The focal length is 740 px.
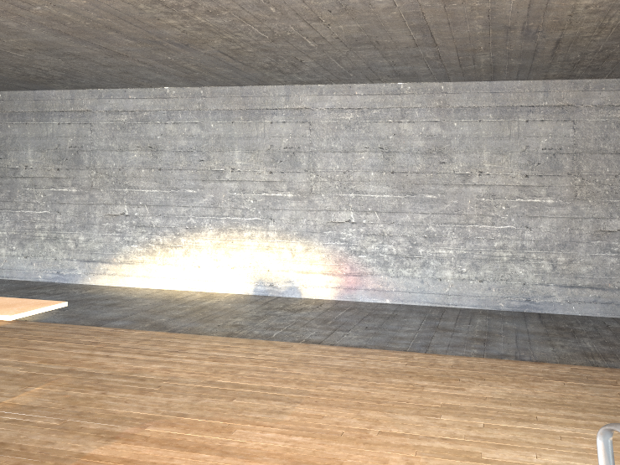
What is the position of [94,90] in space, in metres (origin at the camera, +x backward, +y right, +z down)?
(-9.63, -2.87, -1.89)

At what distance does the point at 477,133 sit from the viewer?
847cm

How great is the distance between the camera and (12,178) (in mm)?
9988

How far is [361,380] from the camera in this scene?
4865 mm

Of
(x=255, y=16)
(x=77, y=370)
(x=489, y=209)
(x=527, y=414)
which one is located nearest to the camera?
(x=527, y=414)

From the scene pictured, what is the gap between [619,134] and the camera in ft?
26.6

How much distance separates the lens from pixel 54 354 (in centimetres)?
533

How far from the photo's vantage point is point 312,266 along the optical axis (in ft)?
29.6

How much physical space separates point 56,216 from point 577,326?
6.60 meters

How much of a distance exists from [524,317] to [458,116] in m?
2.36

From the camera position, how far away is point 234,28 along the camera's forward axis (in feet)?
19.1

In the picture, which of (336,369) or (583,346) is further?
(583,346)

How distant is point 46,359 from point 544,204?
559cm

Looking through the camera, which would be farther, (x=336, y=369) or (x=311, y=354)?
(x=311, y=354)

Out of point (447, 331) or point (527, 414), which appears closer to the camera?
point (527, 414)

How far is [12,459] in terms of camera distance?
3299 mm

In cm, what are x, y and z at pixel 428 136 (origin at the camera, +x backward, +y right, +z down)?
(-861, 138, -112)

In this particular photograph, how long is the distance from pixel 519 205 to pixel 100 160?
5.32 m

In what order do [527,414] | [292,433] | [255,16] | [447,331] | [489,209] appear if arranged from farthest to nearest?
[489,209], [447,331], [255,16], [527,414], [292,433]

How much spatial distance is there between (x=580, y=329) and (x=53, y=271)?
6598 mm

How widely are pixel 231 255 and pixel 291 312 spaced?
1592mm

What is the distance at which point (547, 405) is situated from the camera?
444cm

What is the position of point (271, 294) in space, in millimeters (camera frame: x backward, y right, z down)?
(-9167, -483, 759)
